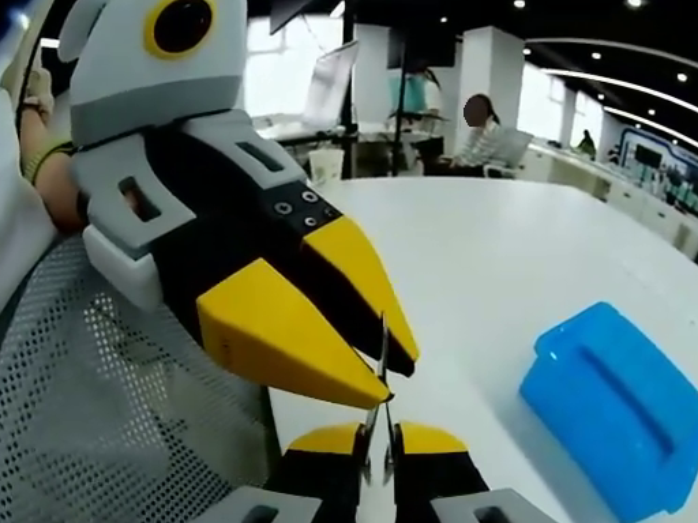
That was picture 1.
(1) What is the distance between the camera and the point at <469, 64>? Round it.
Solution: Its depth is about 3.2 metres.
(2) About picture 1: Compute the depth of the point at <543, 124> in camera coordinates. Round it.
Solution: The depth is 4.0 metres.
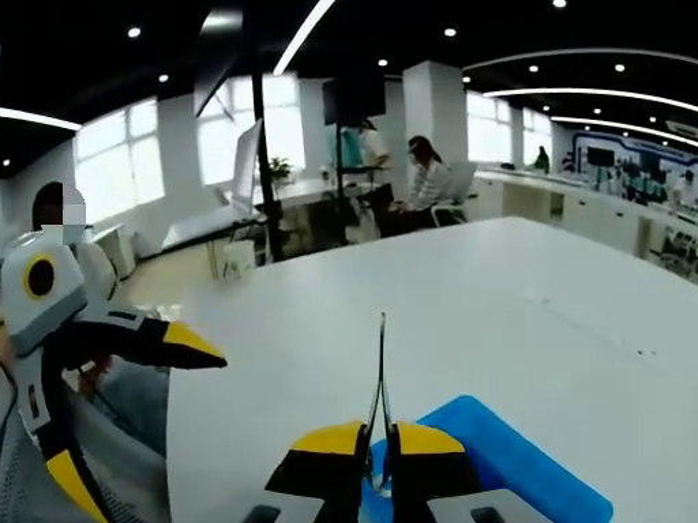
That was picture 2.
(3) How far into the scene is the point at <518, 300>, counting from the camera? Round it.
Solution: I'd say 0.4 metres.
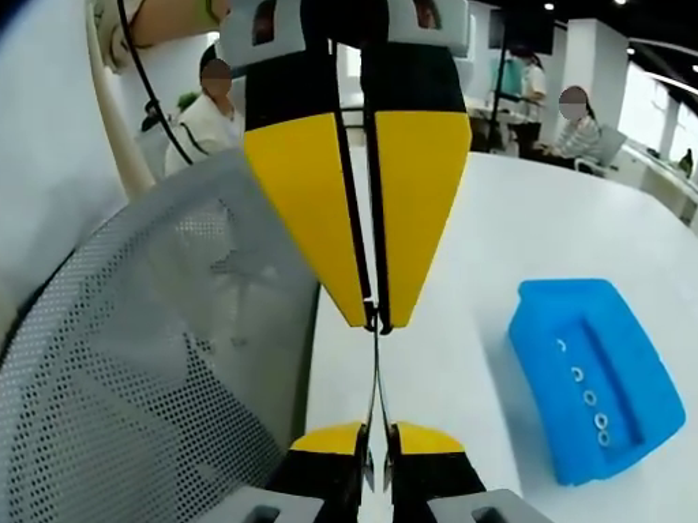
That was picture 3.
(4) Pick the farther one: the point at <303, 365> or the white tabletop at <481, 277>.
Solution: The white tabletop at <481, 277> is the farther one.
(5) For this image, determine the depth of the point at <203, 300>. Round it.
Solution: Depth: 0.2 metres.
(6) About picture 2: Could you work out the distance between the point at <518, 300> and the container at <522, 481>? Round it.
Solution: They're about 0.3 metres apart.
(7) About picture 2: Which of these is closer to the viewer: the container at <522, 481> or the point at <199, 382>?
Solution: The container at <522, 481> is in front.
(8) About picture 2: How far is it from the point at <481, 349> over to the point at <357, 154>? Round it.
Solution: Around 1.6 metres.
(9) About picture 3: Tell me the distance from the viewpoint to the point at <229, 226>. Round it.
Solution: 0.2 metres or so.
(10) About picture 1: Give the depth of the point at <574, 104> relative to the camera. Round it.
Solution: Maybe 3.8 metres.
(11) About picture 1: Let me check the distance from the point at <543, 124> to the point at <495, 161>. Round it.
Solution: About 3.7 metres, straight-line.
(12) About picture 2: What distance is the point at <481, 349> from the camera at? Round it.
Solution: 0.3 metres.
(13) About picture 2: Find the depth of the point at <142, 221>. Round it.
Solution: Roughly 3.4 metres.
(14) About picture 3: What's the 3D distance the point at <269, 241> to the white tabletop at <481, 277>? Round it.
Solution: Approximately 0.2 metres.
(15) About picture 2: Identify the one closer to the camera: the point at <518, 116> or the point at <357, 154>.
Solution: The point at <357, 154> is closest.
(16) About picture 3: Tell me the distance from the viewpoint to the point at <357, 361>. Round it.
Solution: Maybe 0.2 metres.
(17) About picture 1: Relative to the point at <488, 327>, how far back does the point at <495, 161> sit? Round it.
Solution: It's 1.6 metres deeper.
